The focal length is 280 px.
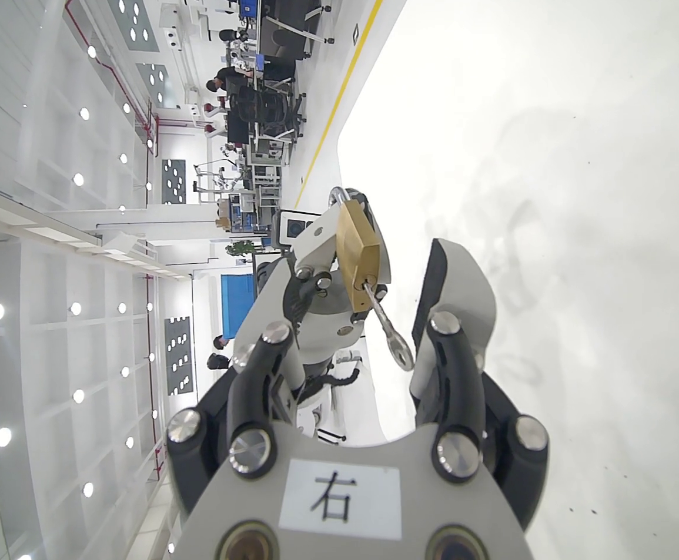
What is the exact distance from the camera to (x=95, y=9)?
3.842 meters

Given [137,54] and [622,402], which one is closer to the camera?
[622,402]

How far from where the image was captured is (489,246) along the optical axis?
26.1 cm

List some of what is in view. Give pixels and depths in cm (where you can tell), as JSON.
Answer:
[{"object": "thin silver key", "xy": [390, 325]}, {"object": "small brass padlock", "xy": [358, 252], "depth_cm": 14.6}]

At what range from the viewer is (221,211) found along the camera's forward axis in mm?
5734

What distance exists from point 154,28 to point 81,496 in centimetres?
807.8

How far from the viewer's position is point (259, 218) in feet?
19.887

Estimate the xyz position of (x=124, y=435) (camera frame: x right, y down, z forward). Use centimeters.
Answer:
(-422.9, 308.9, 564.9)

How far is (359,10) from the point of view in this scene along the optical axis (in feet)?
6.458

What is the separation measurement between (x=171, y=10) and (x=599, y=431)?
6.524m

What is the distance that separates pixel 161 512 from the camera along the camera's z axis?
574.8 centimetres

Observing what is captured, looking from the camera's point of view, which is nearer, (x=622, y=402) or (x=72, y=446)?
(x=622, y=402)

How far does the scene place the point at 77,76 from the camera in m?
4.089

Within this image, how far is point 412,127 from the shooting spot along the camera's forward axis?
0.340 meters

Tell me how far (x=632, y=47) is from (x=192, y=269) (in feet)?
23.411

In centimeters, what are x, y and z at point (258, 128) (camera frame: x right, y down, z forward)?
(-123.8, -240.7, 436.2)

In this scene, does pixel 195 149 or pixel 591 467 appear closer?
pixel 591 467

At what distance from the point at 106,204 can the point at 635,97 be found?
22.730 feet
